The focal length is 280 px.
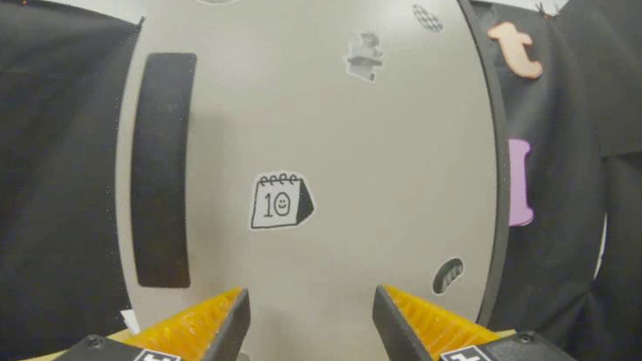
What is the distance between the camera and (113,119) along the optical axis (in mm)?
859

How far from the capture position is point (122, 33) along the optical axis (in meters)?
0.810

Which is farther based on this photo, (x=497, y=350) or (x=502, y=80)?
(x=502, y=80)

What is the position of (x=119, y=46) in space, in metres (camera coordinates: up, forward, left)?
(0.673, 0.820, 0.849)

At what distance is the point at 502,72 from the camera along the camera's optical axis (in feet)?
2.464

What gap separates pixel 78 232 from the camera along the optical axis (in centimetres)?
71.5

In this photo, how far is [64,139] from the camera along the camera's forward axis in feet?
2.218

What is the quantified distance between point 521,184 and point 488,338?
2.823 feet

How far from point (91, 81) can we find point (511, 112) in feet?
5.084

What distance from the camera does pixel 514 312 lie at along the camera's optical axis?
68.7 cm

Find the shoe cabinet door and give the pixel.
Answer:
(346, 152)

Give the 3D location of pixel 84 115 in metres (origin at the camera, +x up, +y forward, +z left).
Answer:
(0.289, 0.742, 0.892)

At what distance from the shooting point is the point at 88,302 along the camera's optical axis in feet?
2.258

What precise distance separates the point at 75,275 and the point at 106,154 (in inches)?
22.32

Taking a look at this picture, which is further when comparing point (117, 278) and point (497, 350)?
point (117, 278)

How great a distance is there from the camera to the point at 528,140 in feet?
2.355

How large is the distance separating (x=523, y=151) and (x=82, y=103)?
1.582 m
